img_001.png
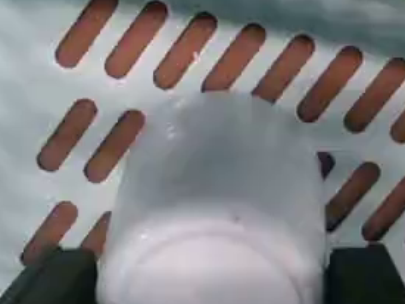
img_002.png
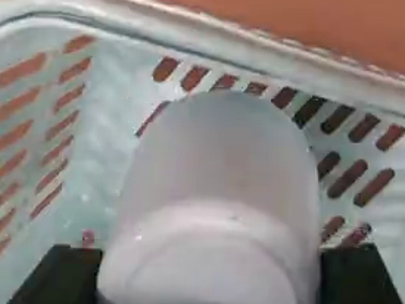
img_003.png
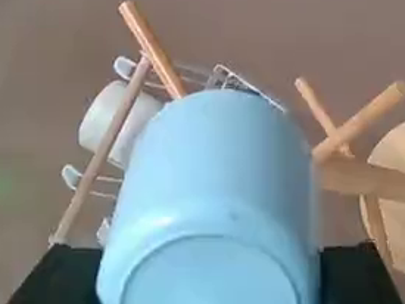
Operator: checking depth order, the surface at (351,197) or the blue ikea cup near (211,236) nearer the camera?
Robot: the blue ikea cup near (211,236)
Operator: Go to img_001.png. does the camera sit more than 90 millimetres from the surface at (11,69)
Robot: yep
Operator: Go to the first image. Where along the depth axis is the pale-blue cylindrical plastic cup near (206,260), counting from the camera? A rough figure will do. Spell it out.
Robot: one hundred twenty-three millimetres
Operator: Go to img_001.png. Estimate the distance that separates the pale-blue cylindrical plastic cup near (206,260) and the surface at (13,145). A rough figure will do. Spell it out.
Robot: one hundred twenty-five millimetres
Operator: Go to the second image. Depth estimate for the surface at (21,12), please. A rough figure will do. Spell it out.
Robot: one hundred ninety-four millimetres
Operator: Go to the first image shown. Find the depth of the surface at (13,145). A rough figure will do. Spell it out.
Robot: two hundred twenty-three millimetres
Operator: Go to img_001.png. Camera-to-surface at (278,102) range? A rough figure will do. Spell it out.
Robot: two hundred eleven millimetres
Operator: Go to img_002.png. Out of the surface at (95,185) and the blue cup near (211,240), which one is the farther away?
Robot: the surface at (95,185)
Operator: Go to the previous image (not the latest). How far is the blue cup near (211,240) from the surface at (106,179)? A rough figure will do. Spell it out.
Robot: two hundred seventy-eight millimetres
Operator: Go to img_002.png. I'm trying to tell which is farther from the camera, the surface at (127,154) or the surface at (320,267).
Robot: the surface at (127,154)
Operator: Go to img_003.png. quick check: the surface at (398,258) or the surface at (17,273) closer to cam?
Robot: the surface at (398,258)
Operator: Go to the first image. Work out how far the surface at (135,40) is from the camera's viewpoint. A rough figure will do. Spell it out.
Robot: two hundred eight millimetres
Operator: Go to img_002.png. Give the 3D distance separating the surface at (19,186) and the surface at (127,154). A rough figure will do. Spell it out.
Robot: ninety millimetres
